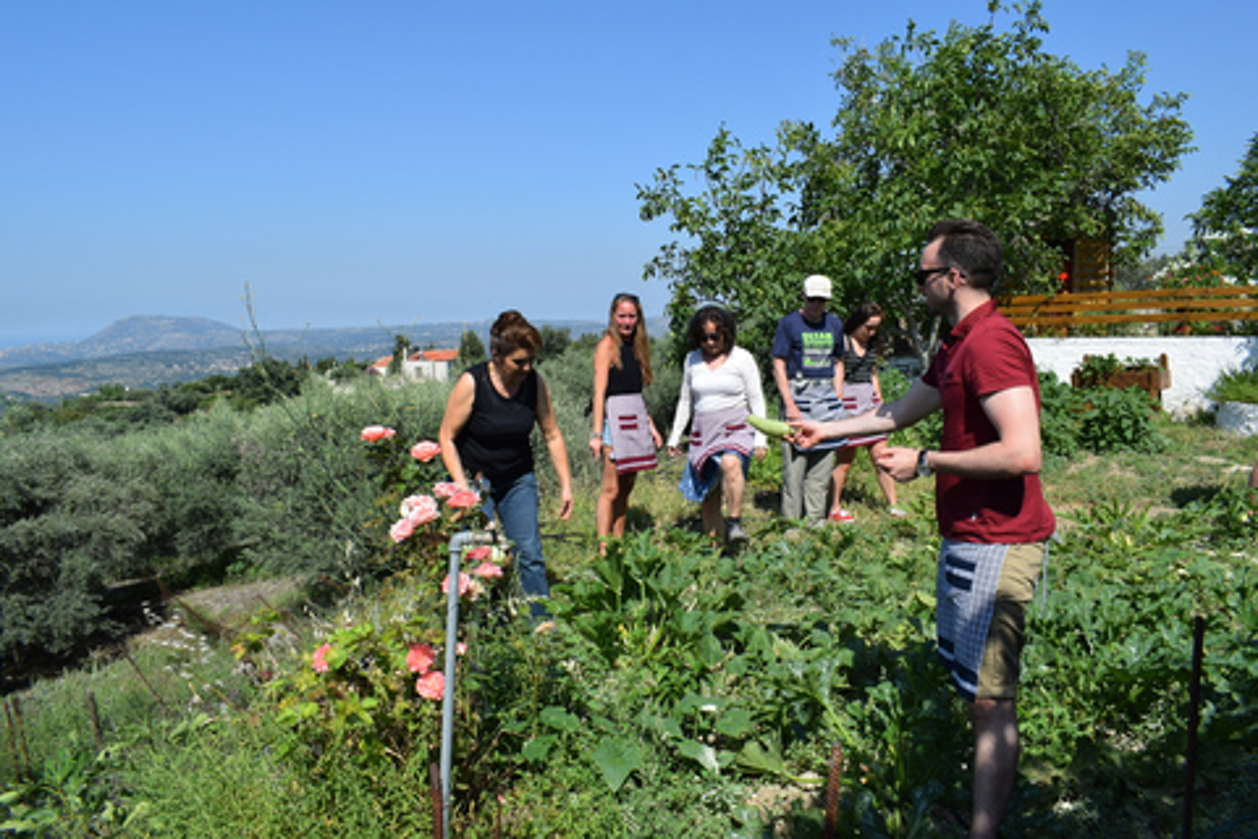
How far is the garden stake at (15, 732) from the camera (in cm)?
292.8
